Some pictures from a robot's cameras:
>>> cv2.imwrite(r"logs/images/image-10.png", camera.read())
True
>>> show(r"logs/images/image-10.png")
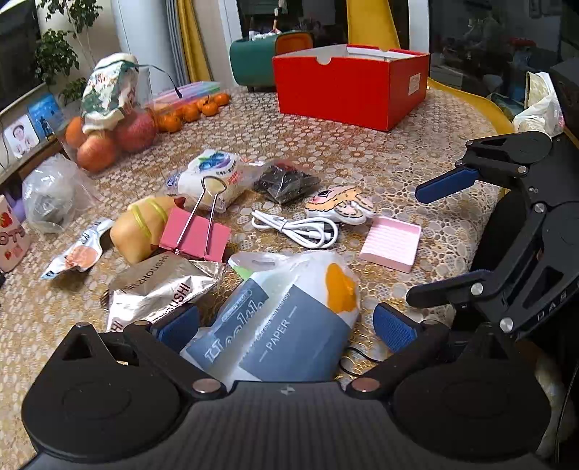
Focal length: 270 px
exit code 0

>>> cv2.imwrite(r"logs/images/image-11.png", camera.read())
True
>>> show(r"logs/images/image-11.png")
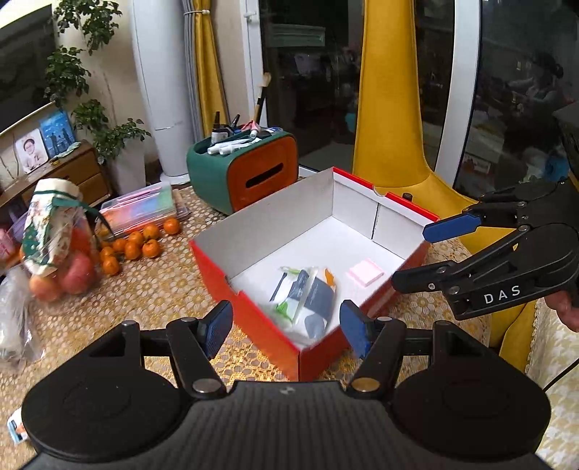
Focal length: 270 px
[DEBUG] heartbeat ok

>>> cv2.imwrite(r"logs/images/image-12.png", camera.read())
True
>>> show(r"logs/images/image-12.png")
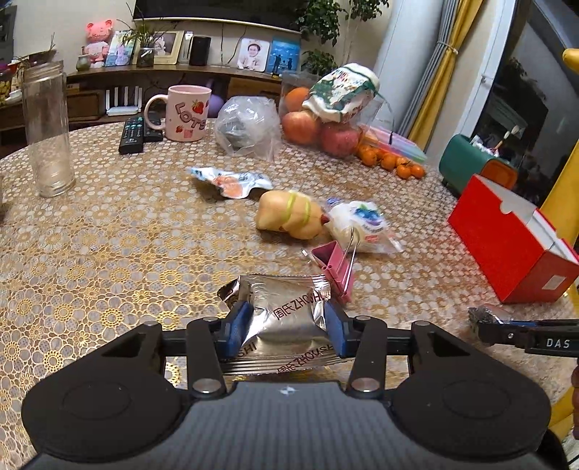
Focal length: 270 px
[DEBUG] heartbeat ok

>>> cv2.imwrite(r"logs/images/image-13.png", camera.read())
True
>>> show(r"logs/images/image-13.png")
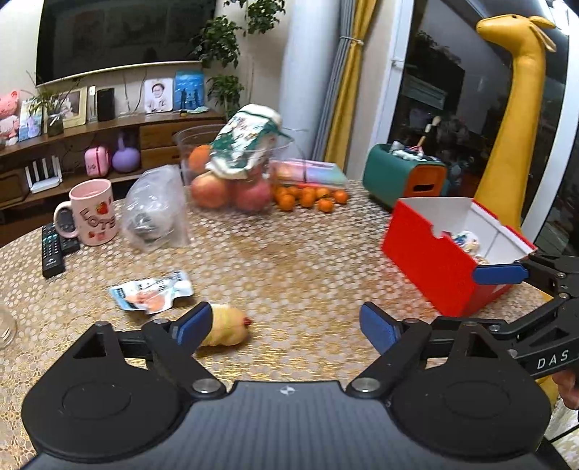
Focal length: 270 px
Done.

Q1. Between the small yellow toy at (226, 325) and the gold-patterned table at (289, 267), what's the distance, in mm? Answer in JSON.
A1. {"result_mm": 177}

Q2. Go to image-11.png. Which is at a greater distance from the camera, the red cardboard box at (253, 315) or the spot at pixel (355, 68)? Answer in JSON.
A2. {"result": "spot at pixel (355, 68)"}

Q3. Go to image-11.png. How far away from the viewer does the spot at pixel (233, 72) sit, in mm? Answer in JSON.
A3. {"result_mm": 1350}

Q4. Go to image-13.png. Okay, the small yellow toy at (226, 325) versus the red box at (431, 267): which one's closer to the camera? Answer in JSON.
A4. {"result": "small yellow toy"}

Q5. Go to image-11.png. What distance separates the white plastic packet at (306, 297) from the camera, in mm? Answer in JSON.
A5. {"result_mm": 329}

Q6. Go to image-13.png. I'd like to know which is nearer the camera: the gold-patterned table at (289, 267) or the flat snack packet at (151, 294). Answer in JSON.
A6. {"result": "flat snack packet"}

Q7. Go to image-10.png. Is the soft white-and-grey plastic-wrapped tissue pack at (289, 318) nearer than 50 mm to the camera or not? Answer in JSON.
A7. {"result": false}

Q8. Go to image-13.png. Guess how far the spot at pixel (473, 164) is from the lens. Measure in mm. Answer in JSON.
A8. {"result_mm": 2299}

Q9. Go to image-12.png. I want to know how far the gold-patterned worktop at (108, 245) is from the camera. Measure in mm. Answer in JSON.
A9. {"result_mm": 234}

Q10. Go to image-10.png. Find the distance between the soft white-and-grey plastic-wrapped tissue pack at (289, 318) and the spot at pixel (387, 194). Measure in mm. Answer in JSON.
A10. {"result_mm": 189}

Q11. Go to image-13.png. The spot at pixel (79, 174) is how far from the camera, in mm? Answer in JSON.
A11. {"result_mm": 1320}

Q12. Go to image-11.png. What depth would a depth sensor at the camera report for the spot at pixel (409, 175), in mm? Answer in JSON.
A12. {"result_mm": 566}

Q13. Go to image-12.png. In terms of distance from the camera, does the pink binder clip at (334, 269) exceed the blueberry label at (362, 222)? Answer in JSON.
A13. {"result": false}

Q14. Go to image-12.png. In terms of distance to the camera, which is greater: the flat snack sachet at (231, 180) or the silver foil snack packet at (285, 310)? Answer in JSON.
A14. {"result": "flat snack sachet"}

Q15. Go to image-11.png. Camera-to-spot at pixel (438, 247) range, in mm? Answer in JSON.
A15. {"result_mm": 449}

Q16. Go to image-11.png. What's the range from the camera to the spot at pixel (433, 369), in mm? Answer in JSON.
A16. {"result_mm": 60}

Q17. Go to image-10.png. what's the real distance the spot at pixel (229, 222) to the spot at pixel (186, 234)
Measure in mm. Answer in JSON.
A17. {"result_mm": 60}

